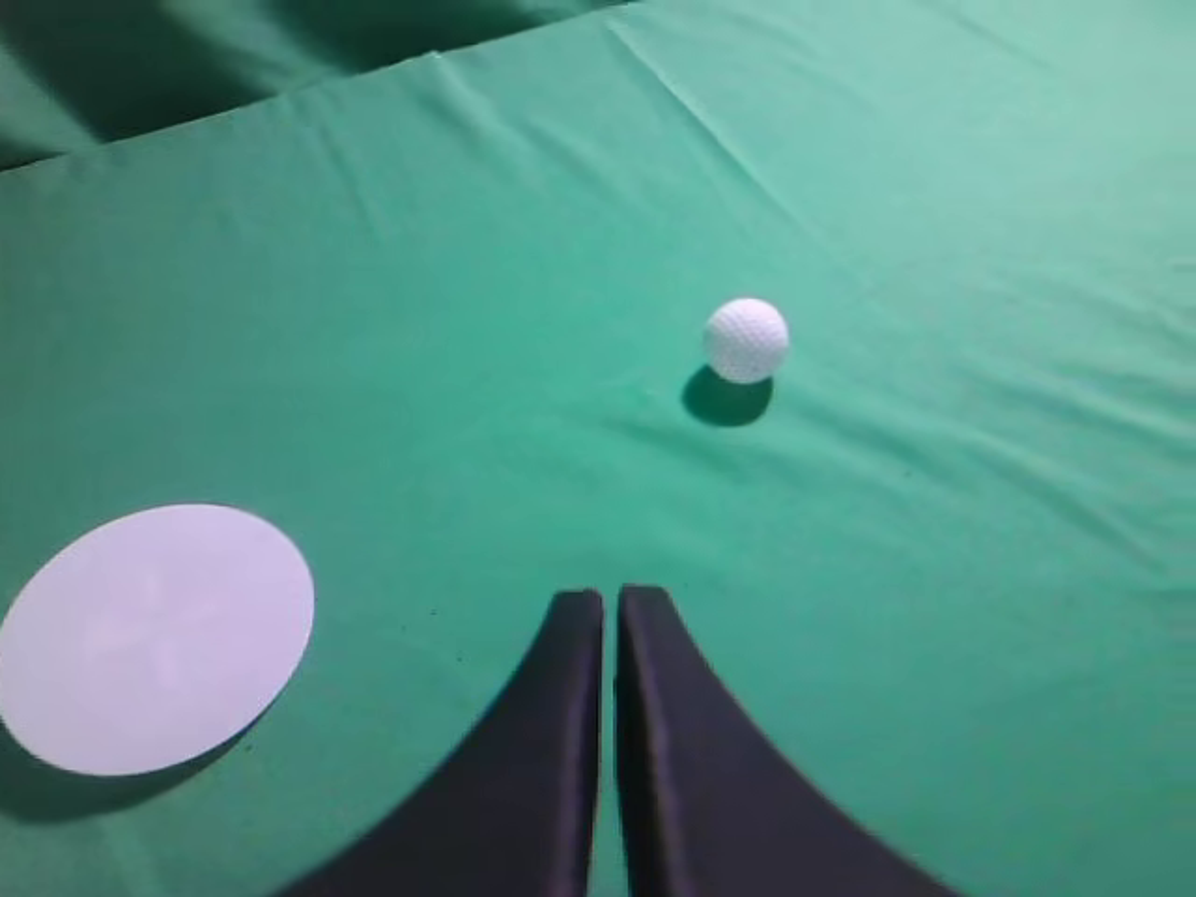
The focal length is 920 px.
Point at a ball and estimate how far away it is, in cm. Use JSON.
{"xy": [744, 331], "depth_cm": 42.0}
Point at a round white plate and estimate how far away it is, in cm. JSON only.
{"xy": [163, 626], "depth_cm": 37.2}
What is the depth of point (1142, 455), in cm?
40.6
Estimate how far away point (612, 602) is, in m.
0.111
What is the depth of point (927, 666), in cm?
34.8
